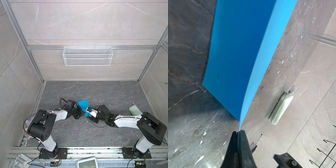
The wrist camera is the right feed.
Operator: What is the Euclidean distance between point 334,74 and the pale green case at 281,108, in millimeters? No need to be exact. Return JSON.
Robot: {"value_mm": 422}
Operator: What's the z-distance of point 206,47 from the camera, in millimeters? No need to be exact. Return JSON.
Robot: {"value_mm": 57}
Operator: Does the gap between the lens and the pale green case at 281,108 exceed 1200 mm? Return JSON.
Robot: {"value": false}
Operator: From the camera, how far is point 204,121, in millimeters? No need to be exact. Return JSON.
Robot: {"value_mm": 93}
